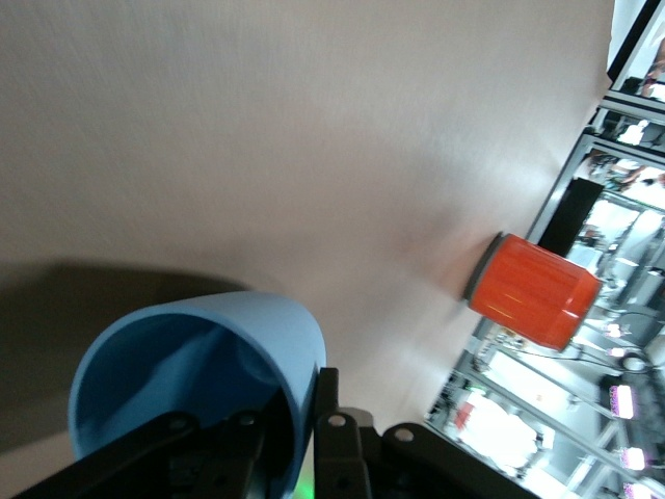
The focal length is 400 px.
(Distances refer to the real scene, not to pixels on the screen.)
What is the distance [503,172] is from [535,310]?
28.8 cm

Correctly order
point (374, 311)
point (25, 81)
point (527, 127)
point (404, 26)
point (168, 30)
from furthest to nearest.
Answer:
point (527, 127), point (374, 311), point (404, 26), point (168, 30), point (25, 81)

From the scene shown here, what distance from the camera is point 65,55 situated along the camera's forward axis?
0.339 ft

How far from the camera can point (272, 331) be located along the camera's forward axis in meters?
0.135

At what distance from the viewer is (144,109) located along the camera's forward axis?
126mm

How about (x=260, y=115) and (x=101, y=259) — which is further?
(x=260, y=115)

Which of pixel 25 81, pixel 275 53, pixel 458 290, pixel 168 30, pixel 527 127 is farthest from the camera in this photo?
pixel 458 290

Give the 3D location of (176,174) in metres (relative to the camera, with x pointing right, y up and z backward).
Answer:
(-0.058, 0.029, -0.146)

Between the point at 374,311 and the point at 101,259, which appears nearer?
the point at 101,259

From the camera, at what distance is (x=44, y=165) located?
11.1 cm

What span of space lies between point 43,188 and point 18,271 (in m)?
0.027

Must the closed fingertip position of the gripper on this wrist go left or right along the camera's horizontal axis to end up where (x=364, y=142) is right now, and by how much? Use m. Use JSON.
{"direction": "right", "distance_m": 0.027}

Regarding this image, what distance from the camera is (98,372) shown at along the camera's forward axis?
0.428 ft

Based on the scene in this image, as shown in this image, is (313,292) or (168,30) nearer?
(168,30)

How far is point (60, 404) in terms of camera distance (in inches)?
5.99

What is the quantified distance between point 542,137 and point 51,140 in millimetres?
762

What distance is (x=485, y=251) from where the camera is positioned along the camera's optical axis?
0.775 meters

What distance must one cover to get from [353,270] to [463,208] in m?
0.248

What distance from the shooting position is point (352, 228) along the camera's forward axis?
28.2 centimetres

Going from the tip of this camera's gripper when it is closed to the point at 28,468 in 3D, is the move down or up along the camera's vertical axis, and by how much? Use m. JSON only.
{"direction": "down", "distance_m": 0.020}

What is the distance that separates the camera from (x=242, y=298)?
151mm

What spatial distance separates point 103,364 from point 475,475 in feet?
0.384

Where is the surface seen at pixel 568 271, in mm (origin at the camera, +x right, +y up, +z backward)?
(423, -32, -725)

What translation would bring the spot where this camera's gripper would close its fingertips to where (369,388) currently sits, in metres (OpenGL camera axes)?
(0.055, -0.116, -0.370)

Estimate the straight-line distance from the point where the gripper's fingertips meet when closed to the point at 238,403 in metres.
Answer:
0.054

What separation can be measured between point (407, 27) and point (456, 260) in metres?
0.434

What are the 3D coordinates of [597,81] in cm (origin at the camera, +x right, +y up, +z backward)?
(59.2, 38.9, -90.1)
